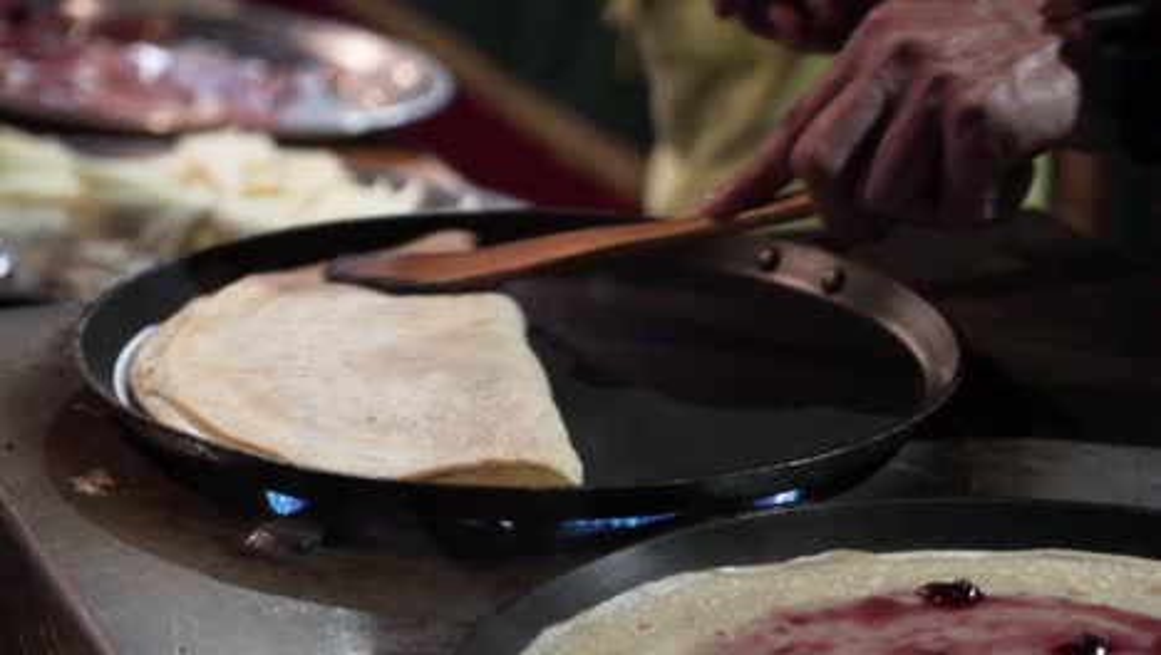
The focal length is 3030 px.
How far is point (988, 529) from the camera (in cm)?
89.7
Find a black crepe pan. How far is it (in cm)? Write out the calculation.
Pixel: (618, 368)
Endpoints: (83, 360), (953, 375)
Apparent span = √((953 - 83)² + (375 - 360)²) = 870 px
True span ≈ 30.7 cm
Depth = focal length × true span / apparent span = 3030 × 30.7 / 870 = 106.9 cm
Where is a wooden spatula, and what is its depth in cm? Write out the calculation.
Pixel: (547, 251)
Endpoints: (328, 276), (809, 212)
Apparent span = √((809 - 328)² + (276 - 212)²) = 485 px
True span ≈ 18.1 cm
Depth = focal length × true span / apparent span = 3030 × 18.1 / 485 = 113.1 cm
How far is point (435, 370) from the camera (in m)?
1.048
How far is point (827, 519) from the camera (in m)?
0.890
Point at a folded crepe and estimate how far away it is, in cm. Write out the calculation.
Pixel: (358, 383)
Endpoints: (145, 348), (556, 413)
Apparent span = √((556 - 145)² + (413 - 348)²) = 416 px
True span ≈ 14.1 cm
Depth = focal length × true span / apparent span = 3030 × 14.1 / 416 = 102.7 cm
